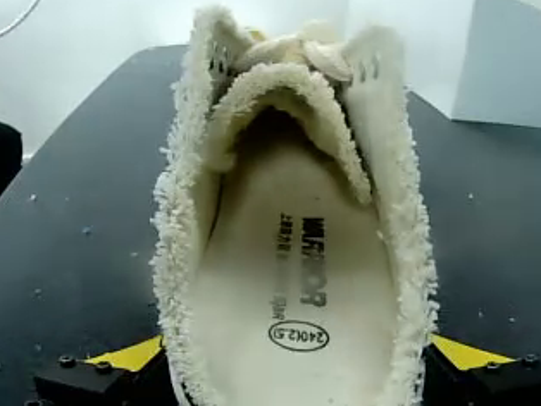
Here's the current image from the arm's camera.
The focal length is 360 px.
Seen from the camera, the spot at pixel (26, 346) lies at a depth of 11.5 centimeters.
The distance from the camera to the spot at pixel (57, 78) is 138.4 centimeters.
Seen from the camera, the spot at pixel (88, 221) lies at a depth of 18.2 centimeters.
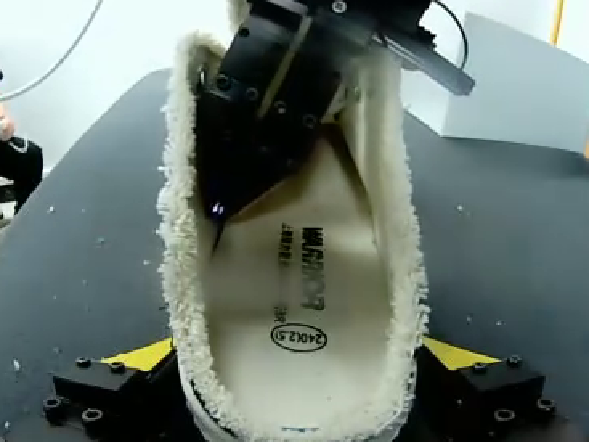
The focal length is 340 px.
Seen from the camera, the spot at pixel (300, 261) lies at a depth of 12.6 centimeters.
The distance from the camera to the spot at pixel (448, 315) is 14.1 centimeters.
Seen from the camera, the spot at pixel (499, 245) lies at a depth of 18.5 centimeters.
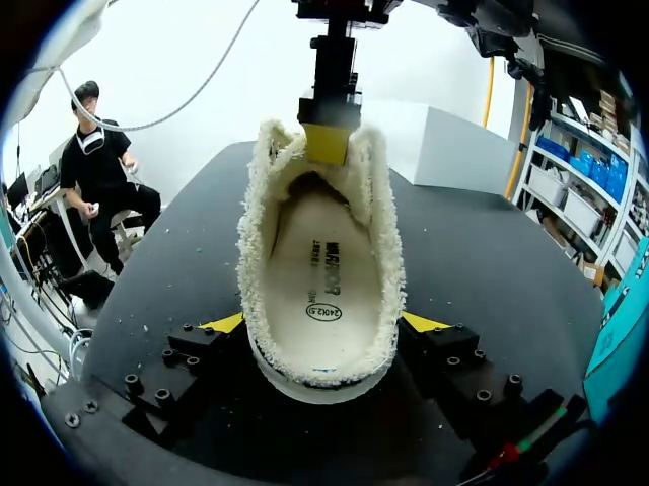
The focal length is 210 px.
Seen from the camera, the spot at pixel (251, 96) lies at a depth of 111.6 centimeters.
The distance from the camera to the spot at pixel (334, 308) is 9.7 centimeters.
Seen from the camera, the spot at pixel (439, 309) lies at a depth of 13.4 centimeters.
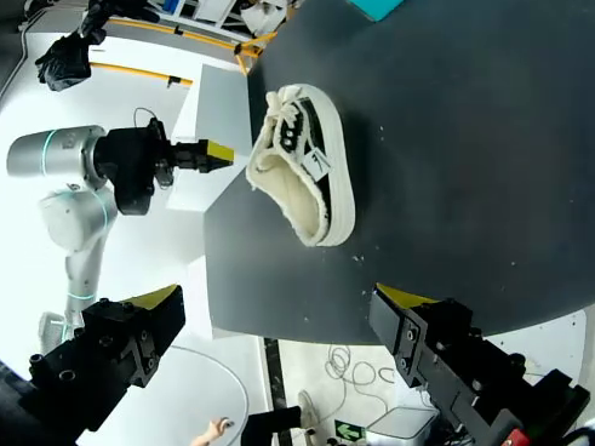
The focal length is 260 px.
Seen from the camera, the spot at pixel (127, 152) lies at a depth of 25.0 centimeters.
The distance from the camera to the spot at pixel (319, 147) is 31.6 centimeters.
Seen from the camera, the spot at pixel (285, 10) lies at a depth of 172.5 centimeters.
